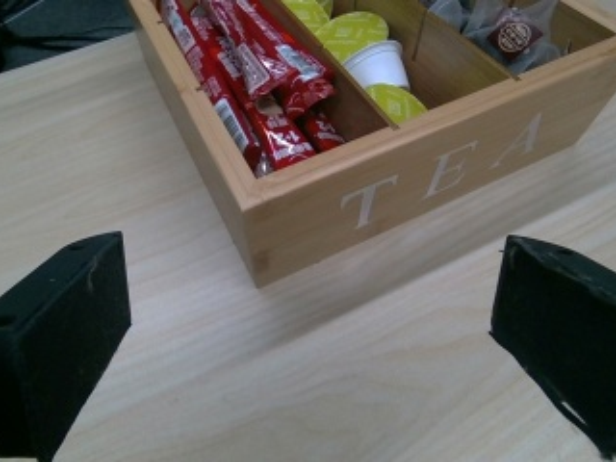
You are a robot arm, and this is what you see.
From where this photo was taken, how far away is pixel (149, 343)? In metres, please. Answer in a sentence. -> The depth of pixel (149, 343) is 0.209 m.
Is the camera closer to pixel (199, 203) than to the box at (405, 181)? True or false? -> False
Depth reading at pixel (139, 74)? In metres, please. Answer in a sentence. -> The camera is separated from pixel (139, 74) by 0.329 m.
